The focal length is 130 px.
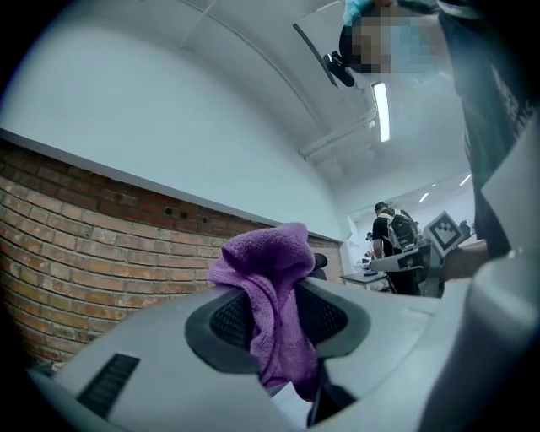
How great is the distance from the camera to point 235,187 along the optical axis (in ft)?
2.377

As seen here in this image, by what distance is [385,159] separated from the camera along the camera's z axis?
244.6 centimetres

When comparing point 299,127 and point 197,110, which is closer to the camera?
point 197,110

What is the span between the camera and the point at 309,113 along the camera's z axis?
62.50 inches

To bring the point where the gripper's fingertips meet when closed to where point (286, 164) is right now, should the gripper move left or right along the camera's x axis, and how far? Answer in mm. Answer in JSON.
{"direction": "right", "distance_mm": 157}

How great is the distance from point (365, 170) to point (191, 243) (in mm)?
3758

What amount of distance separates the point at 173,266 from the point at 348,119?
2.851m

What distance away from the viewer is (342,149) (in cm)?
224.8

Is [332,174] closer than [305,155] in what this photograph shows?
No

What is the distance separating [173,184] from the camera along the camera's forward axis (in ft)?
1.481

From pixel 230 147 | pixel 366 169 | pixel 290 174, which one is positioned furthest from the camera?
pixel 366 169

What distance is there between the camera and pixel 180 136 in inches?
20.32

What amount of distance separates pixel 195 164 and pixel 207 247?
0.436 meters

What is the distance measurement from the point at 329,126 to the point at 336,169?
1.164m

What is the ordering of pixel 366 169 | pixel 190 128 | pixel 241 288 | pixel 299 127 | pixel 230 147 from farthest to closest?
1. pixel 366 169
2. pixel 299 127
3. pixel 230 147
4. pixel 190 128
5. pixel 241 288

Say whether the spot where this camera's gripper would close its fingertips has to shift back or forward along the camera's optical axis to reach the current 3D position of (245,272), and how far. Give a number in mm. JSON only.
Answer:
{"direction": "back", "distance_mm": 20}

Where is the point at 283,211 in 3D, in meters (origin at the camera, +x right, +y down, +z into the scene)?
(0.090, -0.028, 1.047)

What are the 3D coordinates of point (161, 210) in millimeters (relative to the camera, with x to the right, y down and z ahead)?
(-524, -20, 496)

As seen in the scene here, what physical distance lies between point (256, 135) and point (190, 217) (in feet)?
3.089

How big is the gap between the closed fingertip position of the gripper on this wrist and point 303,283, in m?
0.024

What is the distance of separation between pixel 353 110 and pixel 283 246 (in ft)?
8.579

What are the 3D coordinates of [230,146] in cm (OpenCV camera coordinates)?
(-28.1, -46.6, 78.7)

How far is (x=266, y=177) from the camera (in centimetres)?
100.0

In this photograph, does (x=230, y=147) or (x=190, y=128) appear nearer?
(x=190, y=128)

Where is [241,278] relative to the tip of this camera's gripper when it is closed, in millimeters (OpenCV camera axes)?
(-30, -7, -22)

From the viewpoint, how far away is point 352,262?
8.408 ft

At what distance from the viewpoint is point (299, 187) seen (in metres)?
1.499
